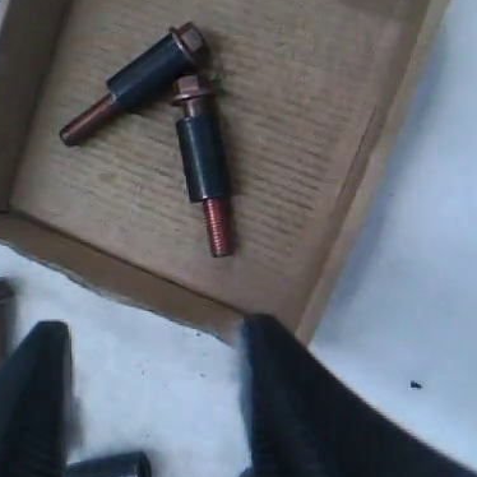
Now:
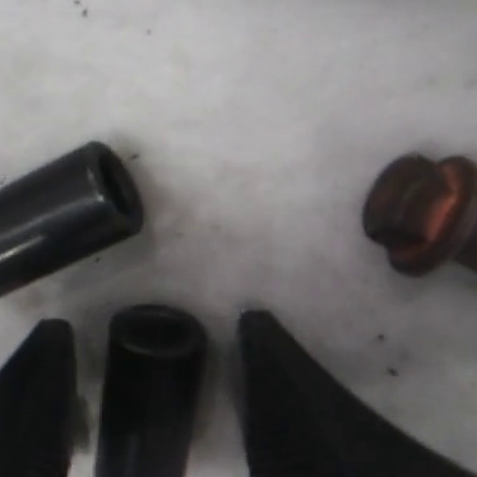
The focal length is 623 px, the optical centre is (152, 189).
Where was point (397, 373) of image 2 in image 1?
out of view
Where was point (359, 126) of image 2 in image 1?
[226, 455]
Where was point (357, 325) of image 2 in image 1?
out of view
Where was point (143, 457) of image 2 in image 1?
out of view
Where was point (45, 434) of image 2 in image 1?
on the gripper
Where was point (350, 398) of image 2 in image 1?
on the gripper
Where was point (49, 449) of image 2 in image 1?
on the gripper
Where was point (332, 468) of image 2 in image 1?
on the gripper
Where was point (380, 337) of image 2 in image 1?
out of view
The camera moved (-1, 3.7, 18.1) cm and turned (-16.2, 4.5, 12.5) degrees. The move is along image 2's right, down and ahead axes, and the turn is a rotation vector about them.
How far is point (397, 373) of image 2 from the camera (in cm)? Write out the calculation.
Match in image 1: out of view, so can't triangulate
Depth by eye ≈ 11.3 cm
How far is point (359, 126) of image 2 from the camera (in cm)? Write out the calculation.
Match in image 1: (226, 455)
Lens distortion: small
With the camera's turn undone = (226, 455) rotated by (16.2, -4.5, -12.5) degrees = (206, 250)
Shift in x = 206 - 359 = -153 px
Pixels from centre = 206 - 152 = 54 px
Depth = (focal length × move right - pixels from centre × move ahead) / shift = (623 × (-1) - 54 × 18.1) / (-153) = (-623 - 977.4) / (-153) = -1600.4 / (-153) = 10.5 cm
